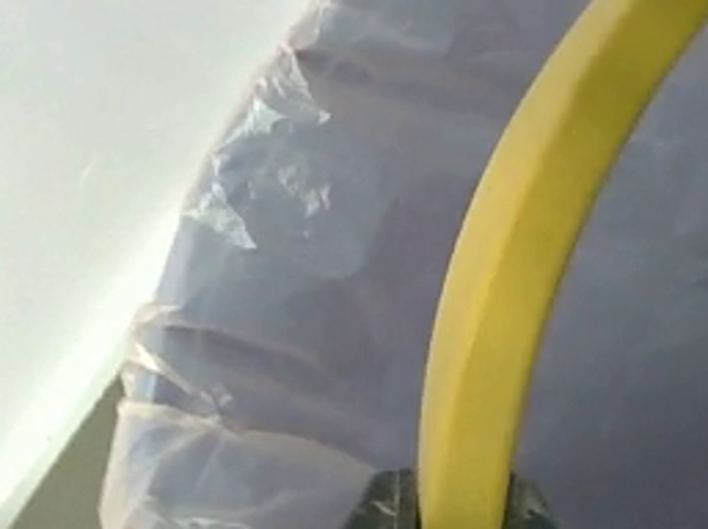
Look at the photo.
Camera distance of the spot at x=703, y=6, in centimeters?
Approximately 12.3 centimeters
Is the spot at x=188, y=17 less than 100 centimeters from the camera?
Yes
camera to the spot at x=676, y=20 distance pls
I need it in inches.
Approximately 4.8 inches
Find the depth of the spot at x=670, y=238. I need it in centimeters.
Approximately 30.7 centimeters
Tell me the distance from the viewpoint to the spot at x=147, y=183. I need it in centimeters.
Approximately 66.9 centimeters
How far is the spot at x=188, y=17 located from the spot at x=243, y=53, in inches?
Approximately 1.7 inches
